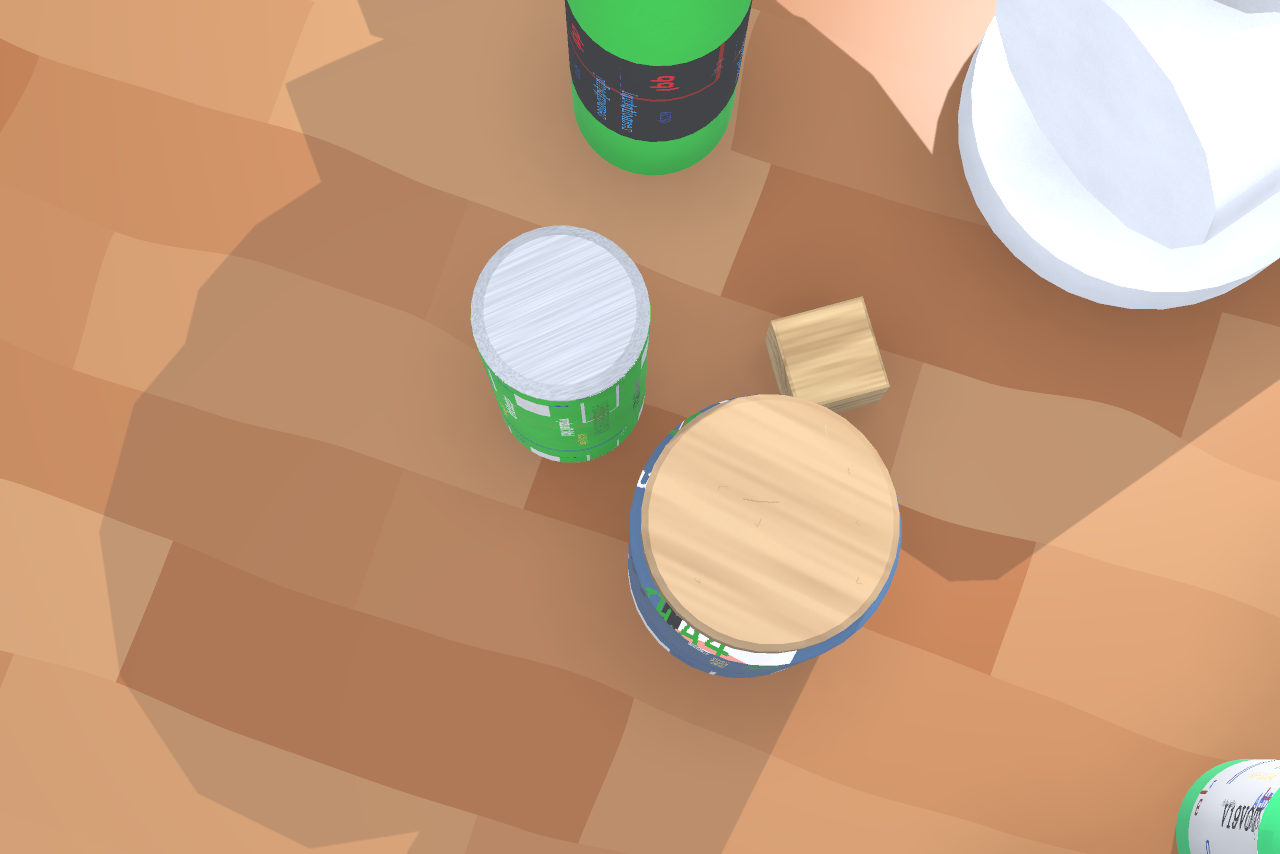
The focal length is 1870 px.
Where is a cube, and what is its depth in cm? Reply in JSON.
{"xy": [828, 356], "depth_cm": 65.0}
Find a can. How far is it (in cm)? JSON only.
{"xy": [564, 340], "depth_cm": 54.7}
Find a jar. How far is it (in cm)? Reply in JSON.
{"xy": [761, 535], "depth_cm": 52.7}
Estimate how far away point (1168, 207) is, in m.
0.573
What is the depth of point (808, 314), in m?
0.652
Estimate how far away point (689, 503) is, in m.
0.529
